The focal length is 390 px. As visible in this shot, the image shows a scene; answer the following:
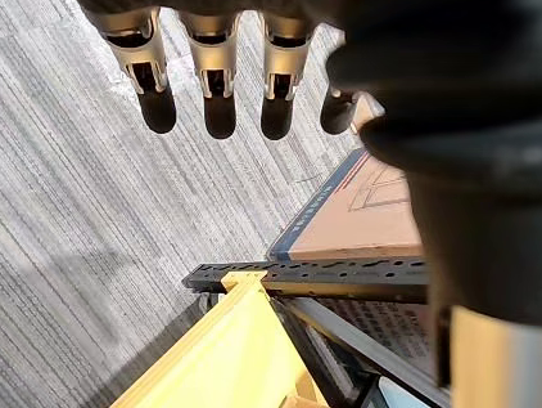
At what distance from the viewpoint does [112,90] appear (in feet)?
2.098

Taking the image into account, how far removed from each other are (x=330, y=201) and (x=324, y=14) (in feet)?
2.638

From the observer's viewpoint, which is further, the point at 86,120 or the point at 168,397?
the point at 86,120

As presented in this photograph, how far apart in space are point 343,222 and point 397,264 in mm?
335

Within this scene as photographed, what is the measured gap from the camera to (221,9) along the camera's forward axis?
0.081m

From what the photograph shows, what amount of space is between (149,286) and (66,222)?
16.5 cm

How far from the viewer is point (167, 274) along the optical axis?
64.6 cm

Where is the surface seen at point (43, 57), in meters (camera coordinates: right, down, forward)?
(-0.355, -0.228, 0.571)

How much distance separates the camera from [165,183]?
67.5cm

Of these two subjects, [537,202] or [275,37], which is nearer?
[537,202]

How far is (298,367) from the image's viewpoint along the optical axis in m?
0.525

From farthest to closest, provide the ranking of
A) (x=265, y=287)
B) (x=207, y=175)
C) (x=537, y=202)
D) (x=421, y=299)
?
1. (x=207, y=175)
2. (x=265, y=287)
3. (x=421, y=299)
4. (x=537, y=202)

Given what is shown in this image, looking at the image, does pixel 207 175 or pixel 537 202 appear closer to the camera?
pixel 537 202

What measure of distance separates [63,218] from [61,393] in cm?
24.1

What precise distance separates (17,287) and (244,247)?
0.392m

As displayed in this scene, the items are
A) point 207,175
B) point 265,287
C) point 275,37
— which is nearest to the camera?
point 275,37

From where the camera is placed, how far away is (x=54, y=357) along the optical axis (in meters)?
0.518

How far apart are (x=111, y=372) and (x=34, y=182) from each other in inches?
11.85

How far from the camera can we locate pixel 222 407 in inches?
17.48

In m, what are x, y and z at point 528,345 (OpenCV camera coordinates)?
(0.036, 0.020, 0.057)

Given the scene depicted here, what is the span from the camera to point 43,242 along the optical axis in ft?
1.735

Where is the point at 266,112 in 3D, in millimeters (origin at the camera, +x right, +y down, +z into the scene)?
(-2, -42, 177)

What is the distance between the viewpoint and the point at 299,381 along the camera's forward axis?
522 mm
